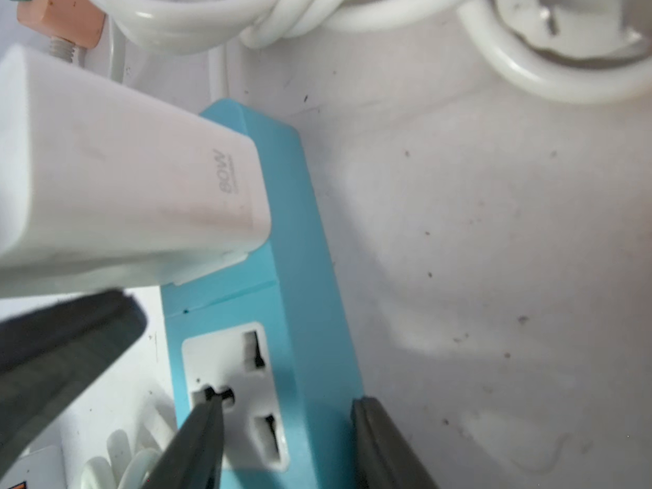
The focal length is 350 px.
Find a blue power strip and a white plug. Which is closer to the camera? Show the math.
Blue power strip: at (277, 290), depth ~ 9.1 cm
White plug: at (92, 190), depth ~ 5.6 cm
Comparison: 5.6 < 9.1
Closer to the camera: white plug
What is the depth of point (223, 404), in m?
0.097
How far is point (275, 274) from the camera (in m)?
0.091
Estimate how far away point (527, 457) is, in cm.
8.5
